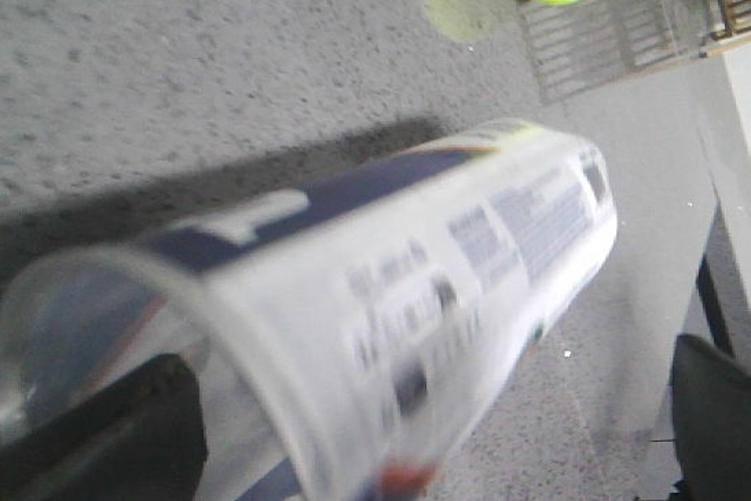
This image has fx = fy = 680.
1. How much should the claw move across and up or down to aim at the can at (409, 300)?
Roughly 0.2 in to the left and 0.6 in up.
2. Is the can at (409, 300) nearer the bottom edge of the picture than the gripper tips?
No.
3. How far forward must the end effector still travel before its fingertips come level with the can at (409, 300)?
0.8 in or so.
